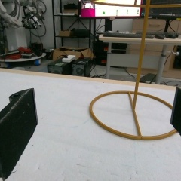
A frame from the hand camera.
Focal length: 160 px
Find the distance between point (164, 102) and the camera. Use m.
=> roughly 0.326 m
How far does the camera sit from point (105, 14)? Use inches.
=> roughly 63.2 in
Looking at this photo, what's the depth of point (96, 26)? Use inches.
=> roughly 122.6 in
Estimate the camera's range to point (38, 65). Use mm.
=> roughly 2907 mm
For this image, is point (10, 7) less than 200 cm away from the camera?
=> no
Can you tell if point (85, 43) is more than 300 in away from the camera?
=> no
